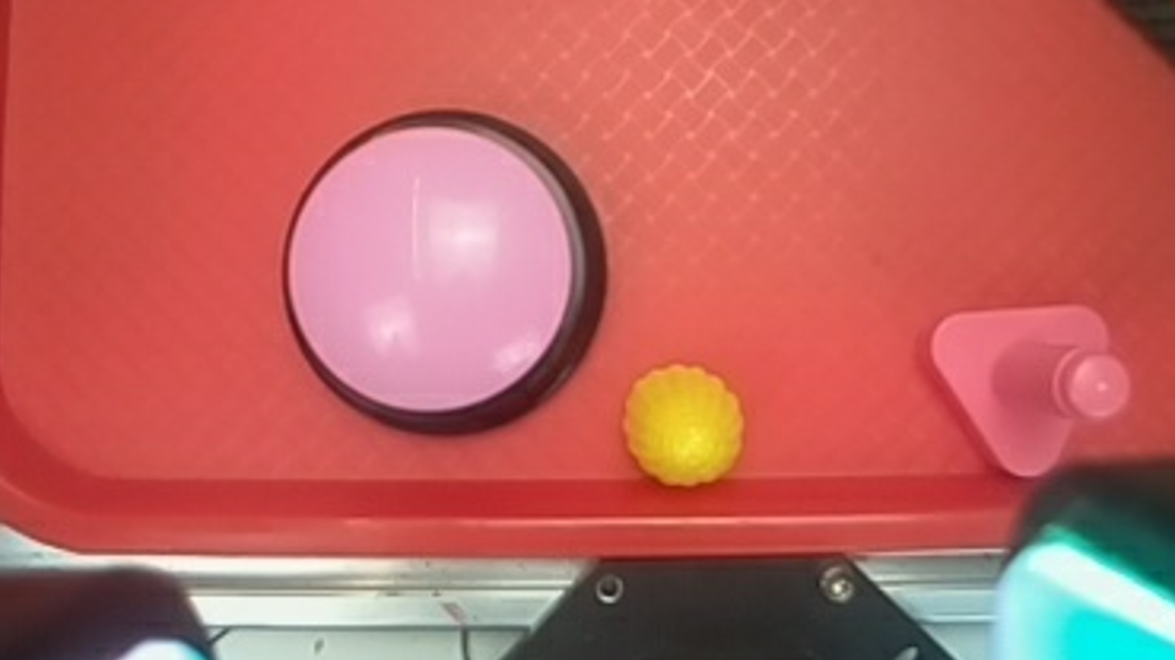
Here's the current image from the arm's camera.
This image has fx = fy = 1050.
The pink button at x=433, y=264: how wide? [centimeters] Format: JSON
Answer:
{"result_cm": 7.9}
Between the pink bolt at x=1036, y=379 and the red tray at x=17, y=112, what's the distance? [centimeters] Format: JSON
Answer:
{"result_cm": 29.0}
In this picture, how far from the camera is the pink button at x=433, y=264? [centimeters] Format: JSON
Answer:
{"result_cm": 25.5}
